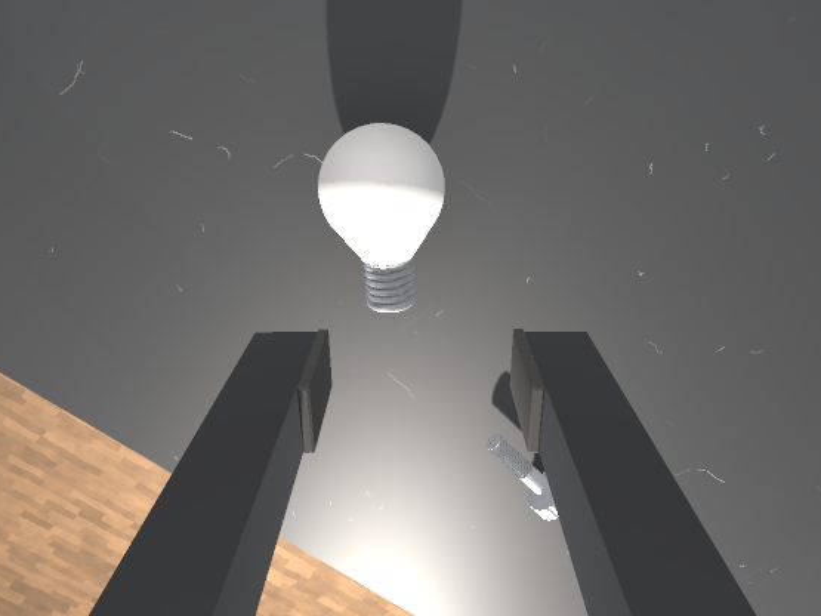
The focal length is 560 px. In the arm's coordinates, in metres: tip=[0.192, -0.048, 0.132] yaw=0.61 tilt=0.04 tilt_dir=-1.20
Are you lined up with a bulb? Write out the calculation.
Bulb: at (382, 205)
Spot straight below the gripper: (423, 203)
Offset right in the image ≈ -0.017 m
Offset up in the image ≈ 0.002 m
Image right, in the arm's axes = (cos(yaw), sin(yaw)) = (cos(0.61), sin(0.61)) = (0.820, 0.573)
Image up, in the arm's axes = (-sin(yaw), cos(yaw)) = (-0.573, 0.820)
Move = offset right × image right + offset up × image up = -0.017 × (0.820, 0.573) + 0.002 × (-0.573, 0.820) = (-0.015, -0.008) m
Target = tip + move = (0.192, -0.048) + (-0.015, -0.008) = (0.177, -0.056) m
Distance to move = √((-0.015)² + (-0.008)²) = 0.017 m
Lined up (within 0.02 m)? 0.017 < 0.02, so yes
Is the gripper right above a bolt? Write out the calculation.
Bolt: at (525, 473)
Spot straight below the gripper: (423, 203)
Offset right in the image ≈ 0.062 m
Offset up in the image ≈ -0.182 m
Image right, in the arm's axes = (cos(yaw), sin(yaw)) = (cos(0.61), sin(0.61)) = (0.820, 0.573)
Image up, in the arm's axes = (-sin(yaw), cos(yaw)) = (-0.573, 0.820)
Move = offset right × image right + offset up × image up = 0.062 × (0.820, 0.573) + (-0.182) × (-0.573, 0.820) = (0.155, -0.114) m
Target = tip + move = (0.192, -0.048) + (0.155, -0.114) = (0.347, -0.162) m
Distance to move = √(0.155² + (-0.114)²) = 0.192 m
Lined up (within 0.02 m)? 0.192 ≥ 0.02, so no
